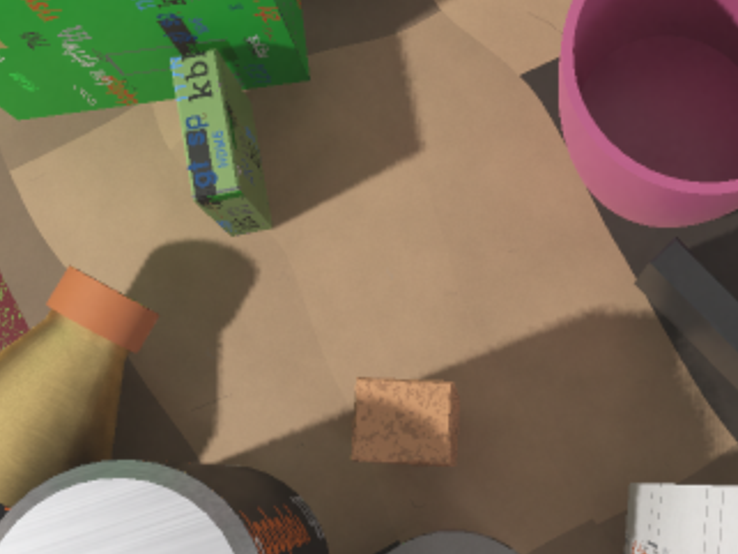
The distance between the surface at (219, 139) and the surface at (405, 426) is 9.8 cm.
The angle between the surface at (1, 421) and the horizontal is 21 deg.
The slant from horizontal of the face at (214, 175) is 0 deg.
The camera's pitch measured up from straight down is 10 deg.
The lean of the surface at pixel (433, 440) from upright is 90 deg.
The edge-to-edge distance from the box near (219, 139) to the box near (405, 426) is 6.3 cm.
